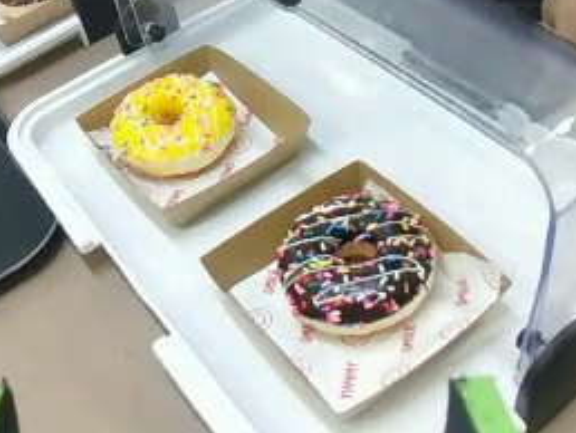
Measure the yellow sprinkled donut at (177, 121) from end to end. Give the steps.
True size ≈ 9.5 cm
Endpoints: (110, 124), (235, 124)
Size in the image = 235 - 110 = 125 px
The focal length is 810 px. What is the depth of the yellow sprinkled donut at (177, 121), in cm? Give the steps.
Depth = focal length · true size / size in the image = 810 · 9.5 / 125 = 61.6 cm
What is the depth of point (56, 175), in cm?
61.2
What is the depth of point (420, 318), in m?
0.444
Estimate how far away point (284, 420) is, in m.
0.426
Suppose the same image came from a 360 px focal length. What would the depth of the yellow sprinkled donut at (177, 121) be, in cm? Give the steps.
Depth = focal length · true size / size in the image = 360 · 9.5 / 125 = 27.4 cm
